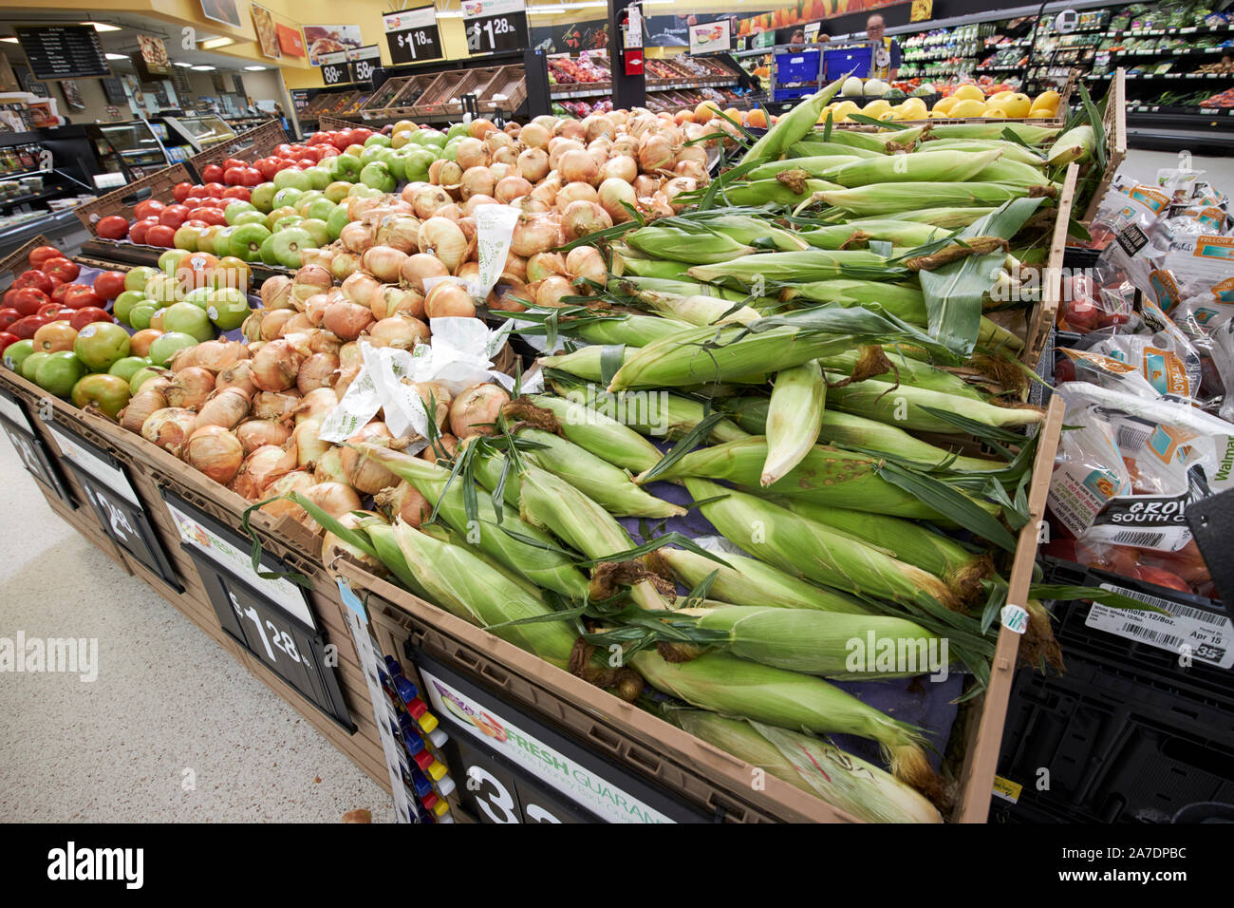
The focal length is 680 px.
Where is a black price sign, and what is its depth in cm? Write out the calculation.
Location: (262, 608)
Edge pixels: (163, 489), (353, 729)
Span in pixels = sqrt((353 - 163)^2 + (729 - 489)^2) = 306 px
Real span: about 33.4 cm
Depth = focal length * real span / span in pixels = 680 * 33.4 / 306 = 74.2 cm
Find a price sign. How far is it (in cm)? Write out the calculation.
Location: (532, 761)
Edge pixels: (414, 657), (707, 818)
Span in pixels = sqrt((707 - 414)^2 + (818 - 657)^2) = 334 px
Real span: about 25.3 cm
Depth = focal length * real span / span in pixels = 680 * 25.3 / 334 = 51.5 cm
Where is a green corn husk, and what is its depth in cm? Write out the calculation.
Location: (789, 707)
Edge pixels: (636, 655), (939, 784)
Span in pixels = sqrt((939 - 636)^2 + (784 - 655)^2) = 329 px
Real span: about 22.5 cm
Depth = focal length * real span / span in pixels = 680 * 22.5 / 329 = 46.5 cm
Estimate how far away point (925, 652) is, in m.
0.464
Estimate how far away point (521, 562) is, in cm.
53.8
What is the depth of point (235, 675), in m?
0.952
